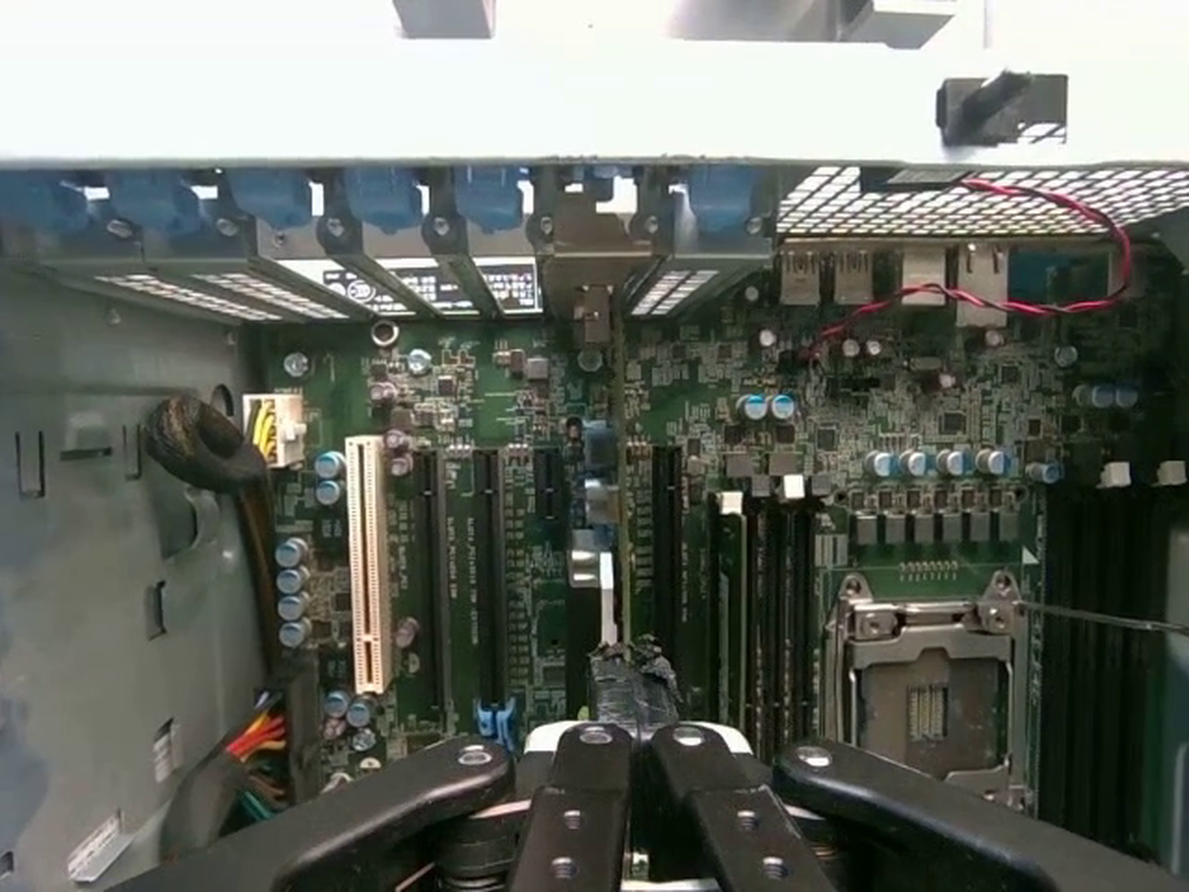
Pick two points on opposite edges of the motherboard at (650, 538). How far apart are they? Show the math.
Real size ≈ 27.1 cm
Endpoints: (280, 544), (1044, 533)
Size in pixels = √((1044 − 280)² + (544 − 533)²) = 764 px
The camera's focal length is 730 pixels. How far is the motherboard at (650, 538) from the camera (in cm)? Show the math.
Depth = focal length × real size ÷ size in pixels = 730 × 27.1 ÷ 764 = 25.9 cm
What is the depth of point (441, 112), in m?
0.100
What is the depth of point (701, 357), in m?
0.255
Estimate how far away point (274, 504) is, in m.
0.250
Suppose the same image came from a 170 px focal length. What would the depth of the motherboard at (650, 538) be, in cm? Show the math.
Depth = focal length × real size ÷ size in pixels = 170 × 27.1 ÷ 764 = 6.0 cm
